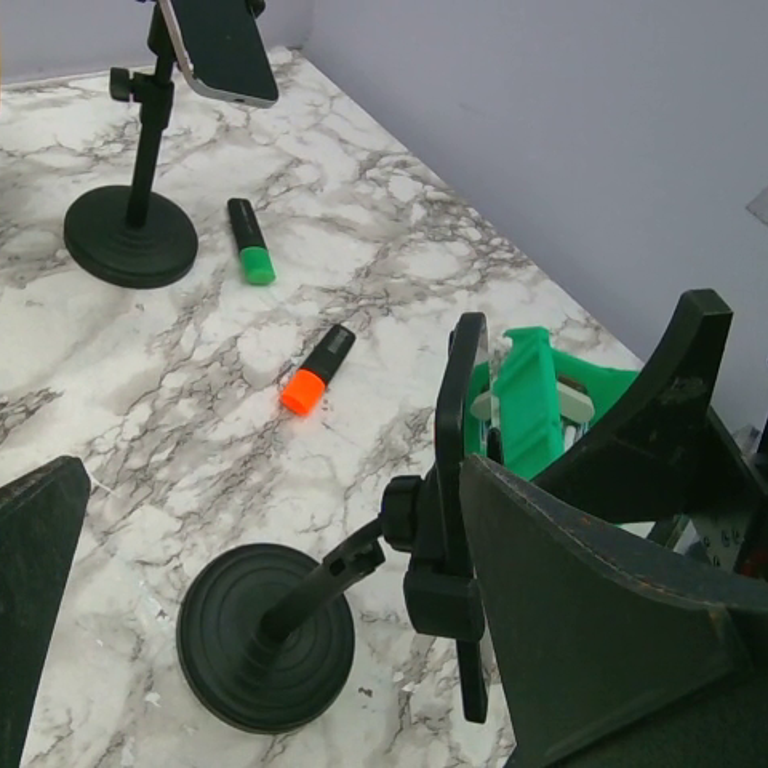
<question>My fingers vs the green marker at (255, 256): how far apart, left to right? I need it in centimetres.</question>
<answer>Left 3.4 cm</answer>
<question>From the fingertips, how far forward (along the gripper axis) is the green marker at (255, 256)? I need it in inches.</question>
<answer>14.7 in</answer>
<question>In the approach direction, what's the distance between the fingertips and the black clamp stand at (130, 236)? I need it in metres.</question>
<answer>0.353 m</answer>
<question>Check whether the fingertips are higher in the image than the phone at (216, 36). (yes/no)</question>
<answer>No</answer>
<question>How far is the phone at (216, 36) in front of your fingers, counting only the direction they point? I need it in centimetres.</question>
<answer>30.6 cm</answer>
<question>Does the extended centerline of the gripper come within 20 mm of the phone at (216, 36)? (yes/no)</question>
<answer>No</answer>
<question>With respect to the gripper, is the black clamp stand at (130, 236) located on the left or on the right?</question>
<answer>Left</answer>
